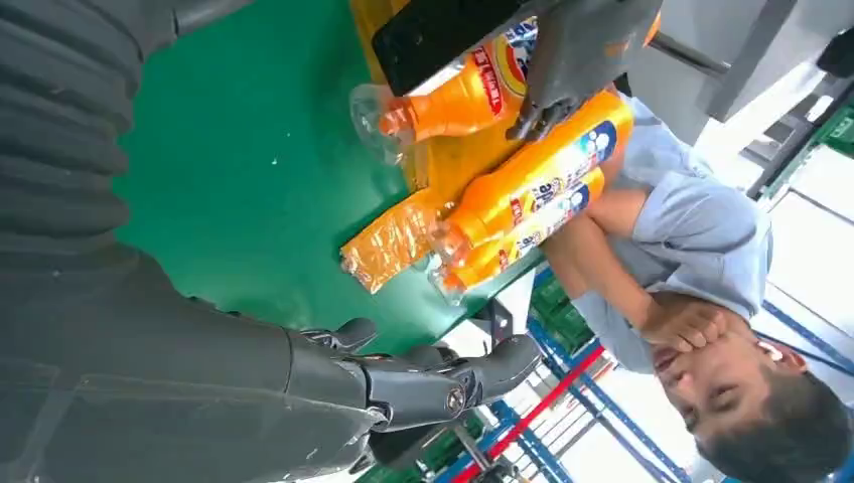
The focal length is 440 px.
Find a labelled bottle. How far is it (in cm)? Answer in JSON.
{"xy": [487, 261], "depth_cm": 57.4}
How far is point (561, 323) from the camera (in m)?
2.530
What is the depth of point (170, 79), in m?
0.259
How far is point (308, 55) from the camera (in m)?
0.303
